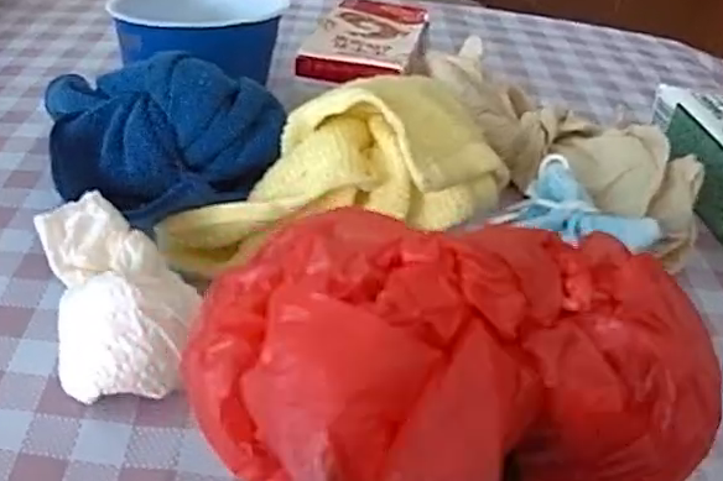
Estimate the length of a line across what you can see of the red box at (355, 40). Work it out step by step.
Actual span ~ 5.4 cm
Opposite edges: (312, 35), (424, 50)
Span in pixels = sqrt((424 - 312)**2 + (50 - 35)**2) = 113 px
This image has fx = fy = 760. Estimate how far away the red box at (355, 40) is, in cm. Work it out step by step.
Distance = focal length * actual span / span in pixels = 760 * 5.4 / 113 = 36.3 cm
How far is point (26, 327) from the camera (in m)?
0.216
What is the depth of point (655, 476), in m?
0.125
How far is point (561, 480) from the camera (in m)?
0.121
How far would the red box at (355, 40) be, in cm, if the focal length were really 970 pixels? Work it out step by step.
Distance = focal length * actual span / span in pixels = 970 * 5.4 / 113 = 46.4 cm
